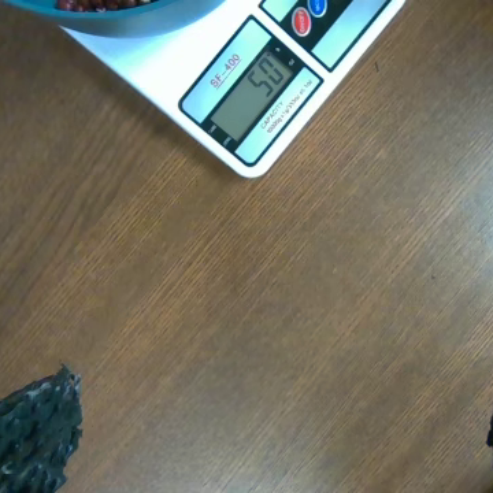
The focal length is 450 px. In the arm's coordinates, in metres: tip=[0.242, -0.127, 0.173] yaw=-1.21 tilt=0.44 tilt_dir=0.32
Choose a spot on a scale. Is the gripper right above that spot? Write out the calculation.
Scale: pixel (240, 74)
Spot straight below the gripper: (286, 297)
Error right in the picture ≈ -0.028 m
Error up in the picture ≈ 0.130 m
Picture right, in the arm's axes = (cos(yaw), sin(yaw)) = (cos(-1.21), sin(-1.21)) = (0.353, -0.936)
Picture up, in the arm's axes = (-sin(yaw), cos(yaw)) = (0.936, 0.353)
Move = error right × picture right + error up × picture up = -0.028 × (0.353, -0.936) + 0.130 × (0.936, 0.353) = (0.112, 0.072) m
New position = tip + move = (0.242, -0.127) + (0.112, 0.072) = (0.354, -0.055) m
Distance to move = √(0.112² + 0.072²) = 0.133 m
Lined up (within 0.02 m)? 0.133 ≥ 0.02, so no
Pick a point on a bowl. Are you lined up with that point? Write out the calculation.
Bowl: pixel (151, 19)
Spot straight below the gripper: (286, 297)
Error right in the picture ≈ -0.062 m
Error up in the picture ≈ 0.132 m
Picture right, in the arm's axes = (cos(yaw), sin(yaw)) = (cos(-1.21), sin(-1.21)) = (0.353, -0.936)
Picture up, in the arm's axes = (-sin(yaw), cos(yaw)) = (0.936, 0.353)
Move = error right × picture right + error up × picture up = -0.062 × (0.353, -0.936) + 0.132 × (0.936, 0.353) = (0.102, 0.105) m
New position = tip + move = (0.242, -0.127) + (0.102, 0.105) = (0.344, -0.022) m
Distance to move = √(0.102² + 0.105²) = 0.146 m
Lined up (within 0.02 m)? 0.146 ≥ 0.02, so no
